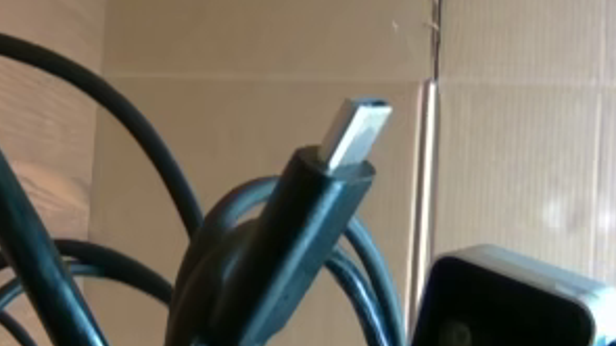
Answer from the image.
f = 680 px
[request] The spot at 90,149 closer than 50 inches to the lens?
[reply] Yes.
[request] distance camera the spot at 456,17
[reply] 35.4 inches.
[request] Compute the depth of the spot at 433,76 in camera coordinates.
[reply] 35.1 inches.
